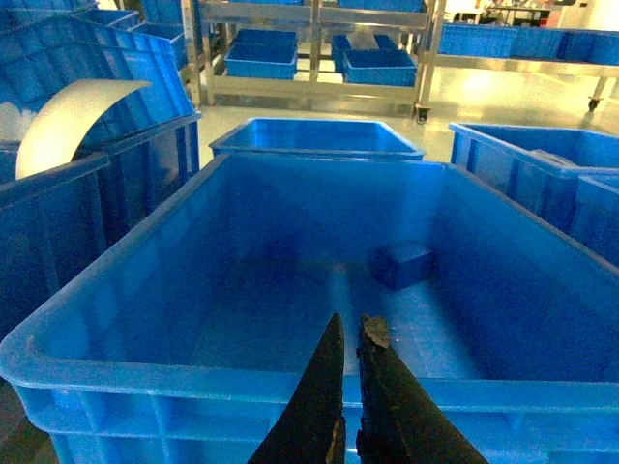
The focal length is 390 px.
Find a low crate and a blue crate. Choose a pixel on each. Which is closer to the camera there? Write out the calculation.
Low crate: pixel (168, 357), depth ≈ 31.1 cm
Blue crate: pixel (304, 137), depth ≈ 95.5 cm
Depths: 31.1 < 95.5
Answer: low crate
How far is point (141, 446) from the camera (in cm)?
15.9
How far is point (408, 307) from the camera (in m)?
0.479
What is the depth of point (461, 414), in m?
0.149
